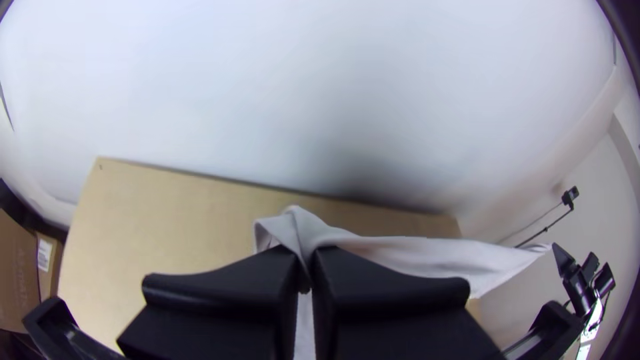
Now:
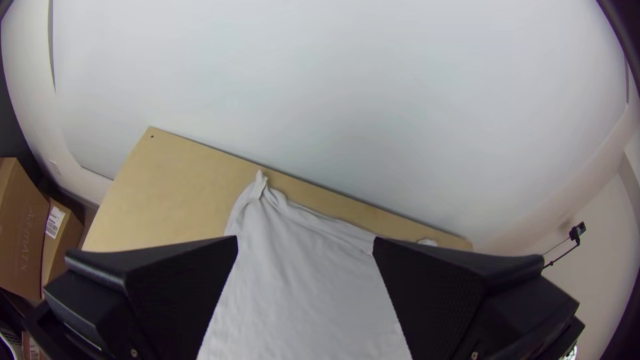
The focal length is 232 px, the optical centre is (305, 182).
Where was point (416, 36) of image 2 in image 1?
[347, 9]
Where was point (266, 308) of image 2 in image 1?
hidden
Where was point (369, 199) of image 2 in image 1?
[333, 192]
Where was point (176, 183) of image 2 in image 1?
[127, 213]
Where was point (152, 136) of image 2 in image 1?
[100, 166]
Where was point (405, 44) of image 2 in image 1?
[334, 21]
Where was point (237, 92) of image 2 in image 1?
[162, 112]
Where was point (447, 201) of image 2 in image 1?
[422, 182]
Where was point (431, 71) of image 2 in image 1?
[374, 47]
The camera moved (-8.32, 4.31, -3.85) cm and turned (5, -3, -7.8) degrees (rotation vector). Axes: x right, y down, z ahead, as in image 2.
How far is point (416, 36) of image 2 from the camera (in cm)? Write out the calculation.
Same point in image 1: (347, 9)
Lens distortion: too large to triangulate
Depth by eye ≈ 28.2 cm
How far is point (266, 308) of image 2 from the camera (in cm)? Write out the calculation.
Same point in image 1: hidden, so can't triangulate
Depth by eye ≈ 35.0 cm
